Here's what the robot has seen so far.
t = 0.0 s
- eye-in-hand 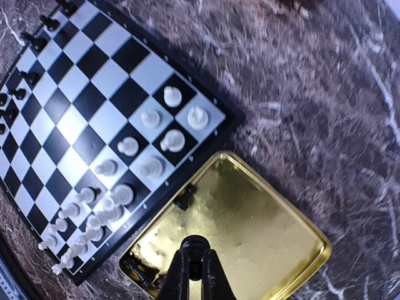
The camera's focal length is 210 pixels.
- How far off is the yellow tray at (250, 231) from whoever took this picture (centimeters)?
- About 20.1 cm.
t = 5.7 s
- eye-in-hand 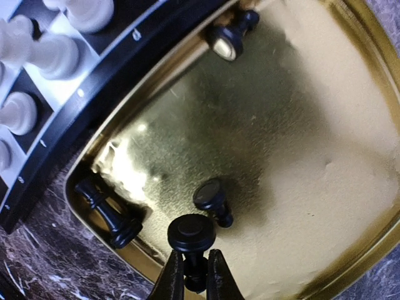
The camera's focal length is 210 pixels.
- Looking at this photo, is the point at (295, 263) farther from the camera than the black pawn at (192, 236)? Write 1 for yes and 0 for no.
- 1
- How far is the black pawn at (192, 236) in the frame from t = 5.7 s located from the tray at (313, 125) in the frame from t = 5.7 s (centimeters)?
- About 7.2 cm.
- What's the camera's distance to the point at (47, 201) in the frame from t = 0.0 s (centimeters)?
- About 20.3 cm.
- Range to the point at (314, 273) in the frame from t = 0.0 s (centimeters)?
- About 18.1 cm.
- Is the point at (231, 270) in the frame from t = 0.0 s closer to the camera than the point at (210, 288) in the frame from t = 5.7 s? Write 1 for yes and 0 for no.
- 0
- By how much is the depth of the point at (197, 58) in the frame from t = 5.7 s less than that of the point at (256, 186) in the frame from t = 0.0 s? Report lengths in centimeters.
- 11.5 cm.
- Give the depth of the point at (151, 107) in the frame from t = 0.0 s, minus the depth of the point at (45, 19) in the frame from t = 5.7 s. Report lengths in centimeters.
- 12.5 cm.
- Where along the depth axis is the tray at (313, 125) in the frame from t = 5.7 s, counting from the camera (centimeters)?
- About 8.9 cm.
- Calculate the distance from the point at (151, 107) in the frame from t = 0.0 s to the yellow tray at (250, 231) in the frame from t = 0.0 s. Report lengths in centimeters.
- About 15.5 cm.
